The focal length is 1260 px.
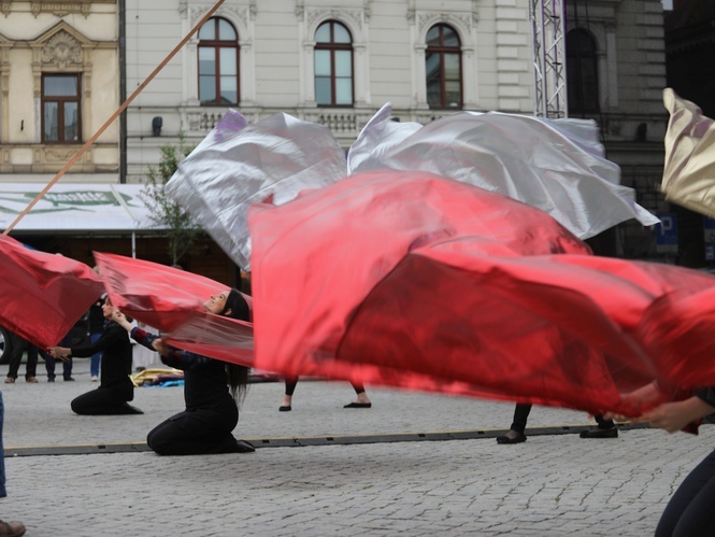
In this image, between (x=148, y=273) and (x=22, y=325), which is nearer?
(x=148, y=273)

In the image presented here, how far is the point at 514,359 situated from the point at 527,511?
297 centimetres

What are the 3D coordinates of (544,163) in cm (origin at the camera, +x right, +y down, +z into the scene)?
(149, -84, 1000)

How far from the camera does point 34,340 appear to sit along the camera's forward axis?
12.3 meters

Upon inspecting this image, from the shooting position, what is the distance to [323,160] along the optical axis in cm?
1150

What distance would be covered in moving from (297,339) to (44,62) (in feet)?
98.4

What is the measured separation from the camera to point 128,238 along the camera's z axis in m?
32.5

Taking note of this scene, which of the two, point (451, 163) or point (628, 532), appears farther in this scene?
point (451, 163)

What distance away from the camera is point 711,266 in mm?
14814

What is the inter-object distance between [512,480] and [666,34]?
29.4 ft

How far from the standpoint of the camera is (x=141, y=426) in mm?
13944

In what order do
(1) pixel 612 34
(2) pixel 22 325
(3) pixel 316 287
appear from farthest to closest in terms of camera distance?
1. (1) pixel 612 34
2. (2) pixel 22 325
3. (3) pixel 316 287

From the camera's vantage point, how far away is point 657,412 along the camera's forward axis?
14.7 feet

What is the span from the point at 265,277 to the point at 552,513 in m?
3.30

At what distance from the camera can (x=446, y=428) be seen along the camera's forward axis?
1306cm

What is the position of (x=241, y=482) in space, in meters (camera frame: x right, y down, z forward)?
(-0.85, 1.57, 9.26)

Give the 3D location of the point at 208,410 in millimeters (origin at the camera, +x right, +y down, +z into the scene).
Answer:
(-1291, 1226, 10882)

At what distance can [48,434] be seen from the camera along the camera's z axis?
515 inches

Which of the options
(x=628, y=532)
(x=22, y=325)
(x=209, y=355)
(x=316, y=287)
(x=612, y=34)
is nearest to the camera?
(x=316, y=287)

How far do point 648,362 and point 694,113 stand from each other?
4.43 meters

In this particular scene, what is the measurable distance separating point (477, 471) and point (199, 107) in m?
25.0

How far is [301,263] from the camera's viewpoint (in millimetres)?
5098

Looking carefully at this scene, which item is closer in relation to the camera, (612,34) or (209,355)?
(209,355)
